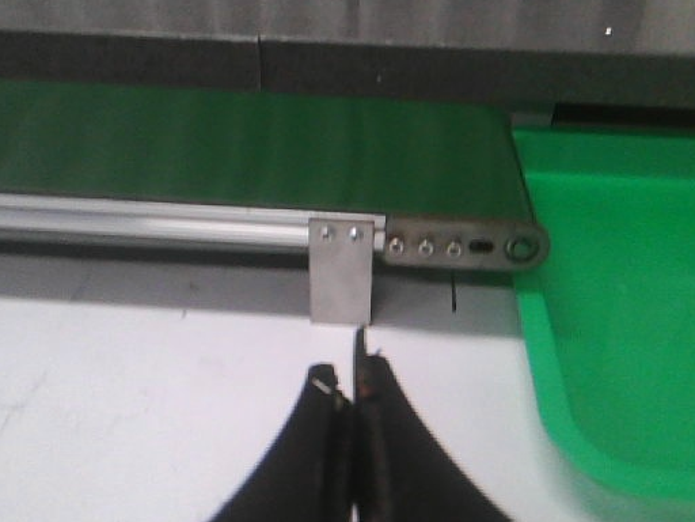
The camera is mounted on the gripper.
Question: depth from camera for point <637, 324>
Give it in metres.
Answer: 0.38 metres.

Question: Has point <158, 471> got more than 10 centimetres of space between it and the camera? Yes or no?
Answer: Yes.

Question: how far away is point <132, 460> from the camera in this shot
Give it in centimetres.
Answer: 30 centimetres.

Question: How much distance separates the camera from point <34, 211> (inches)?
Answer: 14 inches.

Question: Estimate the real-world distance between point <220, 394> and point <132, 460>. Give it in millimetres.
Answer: 50 millimetres.

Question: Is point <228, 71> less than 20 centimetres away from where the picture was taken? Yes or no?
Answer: No.

